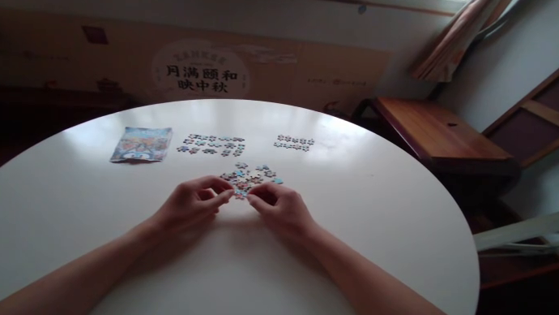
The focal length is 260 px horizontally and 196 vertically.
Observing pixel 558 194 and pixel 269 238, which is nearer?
pixel 269 238

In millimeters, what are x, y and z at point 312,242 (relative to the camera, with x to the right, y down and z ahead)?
(42, 141, 316)

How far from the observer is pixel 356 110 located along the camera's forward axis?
1.727 meters

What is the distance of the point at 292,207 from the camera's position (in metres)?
0.342

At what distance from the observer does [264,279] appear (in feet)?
0.997

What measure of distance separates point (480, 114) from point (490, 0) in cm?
68.1

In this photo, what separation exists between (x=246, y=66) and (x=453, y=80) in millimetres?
1198

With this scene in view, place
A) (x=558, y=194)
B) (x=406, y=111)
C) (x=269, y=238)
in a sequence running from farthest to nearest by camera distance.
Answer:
(x=406, y=111) → (x=558, y=194) → (x=269, y=238)

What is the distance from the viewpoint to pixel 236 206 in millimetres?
405

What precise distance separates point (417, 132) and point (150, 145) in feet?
3.735

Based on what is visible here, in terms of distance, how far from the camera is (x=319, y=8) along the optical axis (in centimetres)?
131.2

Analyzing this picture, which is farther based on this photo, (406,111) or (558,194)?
(406,111)

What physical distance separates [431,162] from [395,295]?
967mm

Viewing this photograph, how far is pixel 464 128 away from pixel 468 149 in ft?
0.866

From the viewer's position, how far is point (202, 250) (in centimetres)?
33.2

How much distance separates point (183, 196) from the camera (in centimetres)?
33.5

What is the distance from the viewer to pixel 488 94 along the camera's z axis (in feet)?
4.387

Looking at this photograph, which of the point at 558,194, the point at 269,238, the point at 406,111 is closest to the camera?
the point at 269,238

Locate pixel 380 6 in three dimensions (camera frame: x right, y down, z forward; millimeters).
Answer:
(499, -978, 1314)

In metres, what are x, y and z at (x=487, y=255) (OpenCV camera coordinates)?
(0.993, 0.618, 1.208)

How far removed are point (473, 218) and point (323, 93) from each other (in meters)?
1.229

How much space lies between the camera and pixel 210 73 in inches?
58.63
